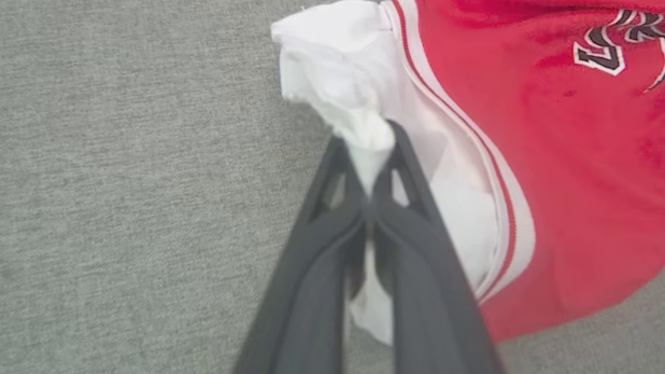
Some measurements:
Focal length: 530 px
whats closer to the camera the surface at 414,305 or the surface at 110,22
a. the surface at 414,305
b. the surface at 110,22
a.
camera to the surface at 595,344 distance pls
a. 32 cm
b. 75 cm
c. 21 cm
d. 49 cm
c.
closer one? the surface at 625,31 / the surface at 469,133
a. the surface at 469,133
b. the surface at 625,31
a.
How far does the surface at 110,22 sit from the surface at 455,119?
a. 31 cm
b. 62 cm
c. 7 cm
d. 15 cm
d.
Estimate, in the real 3D scene, the distance from the surface at 414,305 to the surface at 595,344.
a. 26 cm
b. 17 cm
c. 7 cm
d. 11 cm
b.
Please tell me the depth of the surface at 338,220 as seen from the camera.
a. 4 cm
b. 17 cm
c. 2 cm
d. 8 cm
d.
depth from camera for the surface at 455,119
a. 5 cm
b. 20 cm
c. 10 cm
b.
